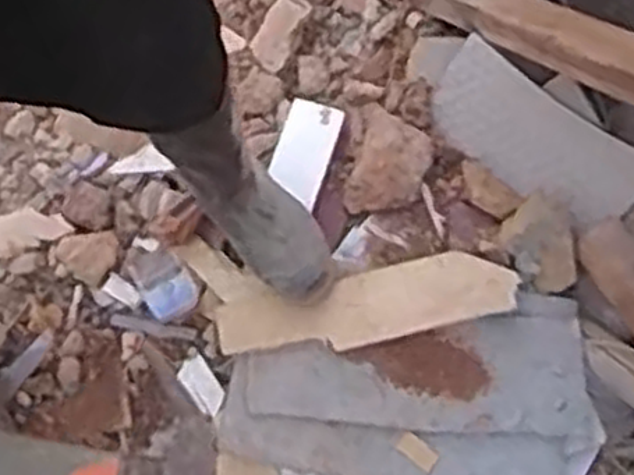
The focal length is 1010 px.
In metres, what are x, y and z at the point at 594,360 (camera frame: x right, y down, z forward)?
(0.331, 0.147, 1.213)

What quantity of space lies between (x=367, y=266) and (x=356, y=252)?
0.02 m

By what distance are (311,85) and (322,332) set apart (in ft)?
1.17

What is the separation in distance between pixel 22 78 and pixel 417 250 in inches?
23.02

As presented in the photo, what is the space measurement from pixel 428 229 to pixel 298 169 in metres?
0.19

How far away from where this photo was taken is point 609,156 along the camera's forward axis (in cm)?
123.7

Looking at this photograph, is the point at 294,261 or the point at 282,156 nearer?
the point at 294,261

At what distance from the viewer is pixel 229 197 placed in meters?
1.17

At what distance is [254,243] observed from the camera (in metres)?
1.22

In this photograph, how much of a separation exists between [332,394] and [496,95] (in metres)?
0.44

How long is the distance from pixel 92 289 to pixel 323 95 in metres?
0.40

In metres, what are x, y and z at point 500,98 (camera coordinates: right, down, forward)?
(0.237, -0.180, 1.304)

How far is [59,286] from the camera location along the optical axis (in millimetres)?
1295

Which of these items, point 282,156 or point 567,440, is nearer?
point 567,440

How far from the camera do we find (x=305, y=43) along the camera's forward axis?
1.40 meters

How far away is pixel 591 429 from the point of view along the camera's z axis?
119.1 centimetres

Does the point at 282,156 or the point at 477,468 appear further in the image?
the point at 282,156

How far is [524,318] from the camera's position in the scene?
1229 millimetres

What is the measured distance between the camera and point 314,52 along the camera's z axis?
1393 mm

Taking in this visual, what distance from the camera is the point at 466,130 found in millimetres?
1328

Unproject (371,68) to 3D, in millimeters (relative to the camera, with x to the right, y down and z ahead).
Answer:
(74, -231, 1380)
